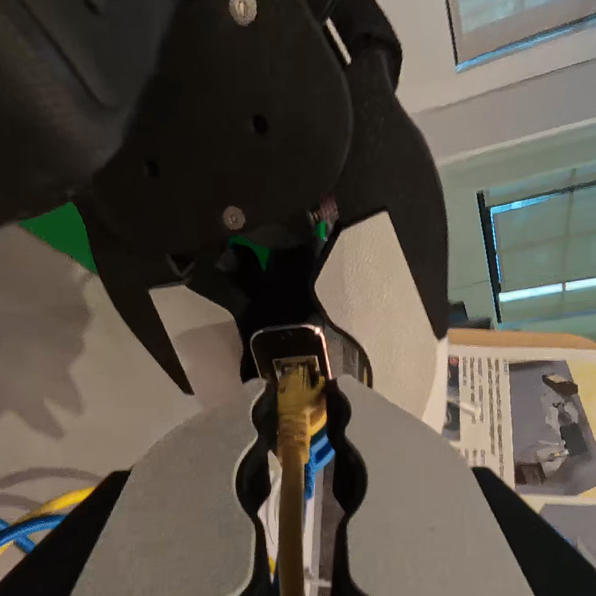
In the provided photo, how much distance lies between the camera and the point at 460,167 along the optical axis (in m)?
3.656

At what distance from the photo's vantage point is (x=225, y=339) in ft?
0.516

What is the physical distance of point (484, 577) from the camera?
0.066m

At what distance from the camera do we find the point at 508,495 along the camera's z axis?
0.271 feet

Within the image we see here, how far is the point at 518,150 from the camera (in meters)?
3.516

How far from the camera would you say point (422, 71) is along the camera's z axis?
3412 millimetres

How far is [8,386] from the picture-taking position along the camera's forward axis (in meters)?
0.277

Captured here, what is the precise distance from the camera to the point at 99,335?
1.137ft

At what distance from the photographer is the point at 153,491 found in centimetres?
8.5
